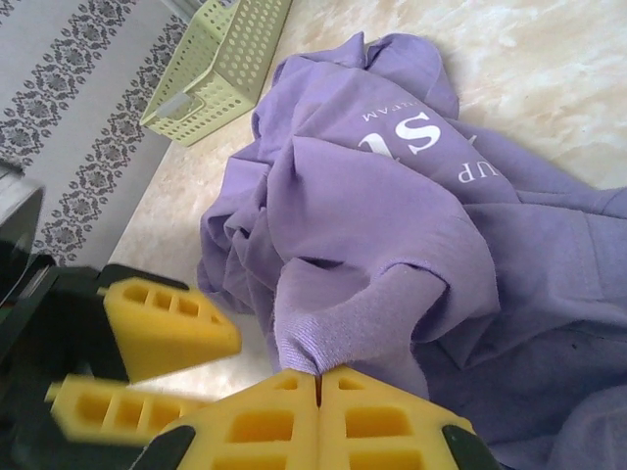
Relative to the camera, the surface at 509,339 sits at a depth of 159 mm.
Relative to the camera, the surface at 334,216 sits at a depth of 215 mm.
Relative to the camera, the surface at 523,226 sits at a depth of 166 mm.
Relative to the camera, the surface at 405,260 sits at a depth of 128 mm.
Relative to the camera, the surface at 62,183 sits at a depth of 687 mm.
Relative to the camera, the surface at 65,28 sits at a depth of 683 mm.
